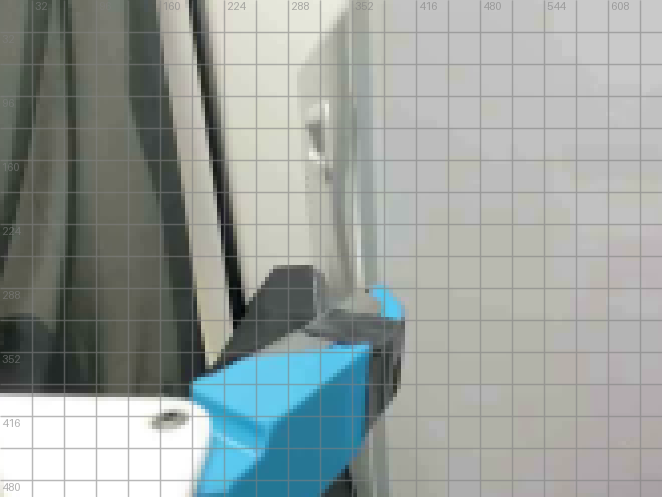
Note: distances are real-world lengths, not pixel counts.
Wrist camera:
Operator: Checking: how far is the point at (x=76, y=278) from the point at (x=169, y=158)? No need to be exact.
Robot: 221 millimetres
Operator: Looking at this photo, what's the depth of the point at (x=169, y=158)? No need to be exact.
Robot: 705 millimetres
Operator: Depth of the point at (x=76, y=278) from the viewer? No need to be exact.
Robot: 717 millimetres
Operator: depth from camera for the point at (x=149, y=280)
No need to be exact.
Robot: 730 millimetres
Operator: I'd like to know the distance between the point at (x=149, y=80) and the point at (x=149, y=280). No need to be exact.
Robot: 283 millimetres
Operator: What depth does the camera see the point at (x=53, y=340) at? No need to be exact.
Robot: 689 millimetres
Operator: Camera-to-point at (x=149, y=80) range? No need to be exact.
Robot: 678 millimetres
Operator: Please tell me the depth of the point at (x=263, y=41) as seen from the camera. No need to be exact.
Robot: 680 millimetres
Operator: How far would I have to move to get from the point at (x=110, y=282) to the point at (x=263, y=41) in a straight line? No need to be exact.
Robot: 405 millimetres
